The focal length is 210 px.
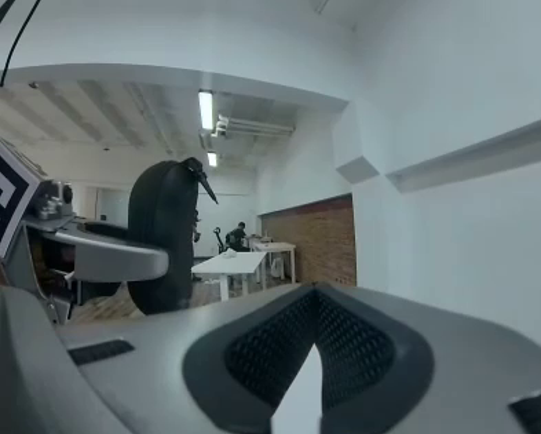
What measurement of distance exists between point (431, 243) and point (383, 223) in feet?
1.10

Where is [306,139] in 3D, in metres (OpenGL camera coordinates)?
(0.404, 0.908, -2.320)

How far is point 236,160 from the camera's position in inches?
194.67

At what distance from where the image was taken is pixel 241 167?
497.0cm

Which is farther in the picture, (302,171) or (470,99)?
(302,171)

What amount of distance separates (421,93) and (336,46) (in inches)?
32.92

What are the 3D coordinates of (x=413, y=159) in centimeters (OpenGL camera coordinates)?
(78.0, 29.9, -93.4)

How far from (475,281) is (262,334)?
4.133ft

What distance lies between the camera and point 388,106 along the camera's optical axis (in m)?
1.02

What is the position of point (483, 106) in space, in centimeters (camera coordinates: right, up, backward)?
(87.4, 43.0, -49.6)

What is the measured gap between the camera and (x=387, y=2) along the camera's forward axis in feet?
2.59

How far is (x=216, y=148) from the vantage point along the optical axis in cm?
419.1

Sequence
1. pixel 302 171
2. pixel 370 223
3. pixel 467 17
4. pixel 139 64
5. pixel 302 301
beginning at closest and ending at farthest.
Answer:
1. pixel 302 301
2. pixel 467 17
3. pixel 139 64
4. pixel 370 223
5. pixel 302 171

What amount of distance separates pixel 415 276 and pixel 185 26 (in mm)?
2195

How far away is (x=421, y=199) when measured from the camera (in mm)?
1021

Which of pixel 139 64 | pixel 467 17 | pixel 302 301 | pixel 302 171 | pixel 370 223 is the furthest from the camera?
pixel 302 171

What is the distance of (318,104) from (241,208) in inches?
152.60

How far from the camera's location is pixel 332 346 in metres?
0.09

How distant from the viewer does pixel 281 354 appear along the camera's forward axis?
88 mm

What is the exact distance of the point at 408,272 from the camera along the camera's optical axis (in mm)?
1188

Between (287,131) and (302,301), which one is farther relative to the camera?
(287,131)

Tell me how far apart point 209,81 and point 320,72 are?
746 mm
